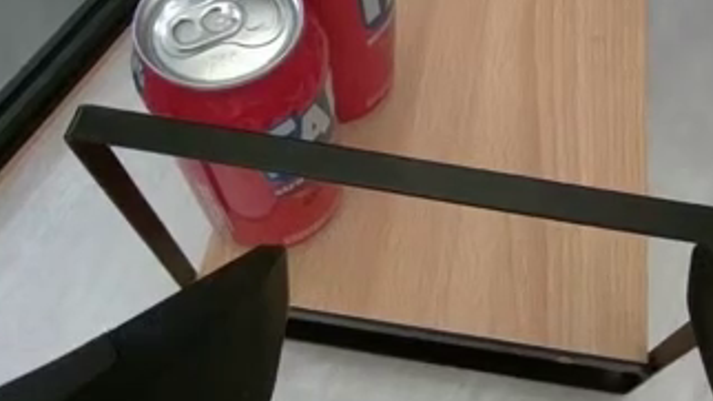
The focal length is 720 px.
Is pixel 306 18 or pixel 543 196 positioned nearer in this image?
pixel 543 196

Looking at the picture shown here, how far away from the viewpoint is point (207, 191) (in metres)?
0.281

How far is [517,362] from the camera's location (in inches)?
13.40

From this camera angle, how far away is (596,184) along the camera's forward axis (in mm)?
332

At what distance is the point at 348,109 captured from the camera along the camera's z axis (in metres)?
0.334

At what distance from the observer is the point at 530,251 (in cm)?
31.8

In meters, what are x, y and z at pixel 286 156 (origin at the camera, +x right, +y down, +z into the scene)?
(-0.018, -0.012, 0.190)

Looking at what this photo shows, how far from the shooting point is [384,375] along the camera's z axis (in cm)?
34.4

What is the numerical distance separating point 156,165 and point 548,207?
27.2cm

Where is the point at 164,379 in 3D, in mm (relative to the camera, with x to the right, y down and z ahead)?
(-18, 17, 70)

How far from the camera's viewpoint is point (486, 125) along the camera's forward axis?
0.348m

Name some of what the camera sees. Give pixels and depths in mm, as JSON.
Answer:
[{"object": "dark rail", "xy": [432, 182], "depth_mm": 184}]

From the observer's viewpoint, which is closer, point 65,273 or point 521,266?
point 521,266

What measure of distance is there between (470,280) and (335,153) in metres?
0.144

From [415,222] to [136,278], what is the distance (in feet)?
0.481

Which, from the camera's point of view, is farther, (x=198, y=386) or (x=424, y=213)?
(x=424, y=213)

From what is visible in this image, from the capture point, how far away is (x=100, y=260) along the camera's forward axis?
376 millimetres

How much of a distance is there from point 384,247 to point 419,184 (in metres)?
0.140
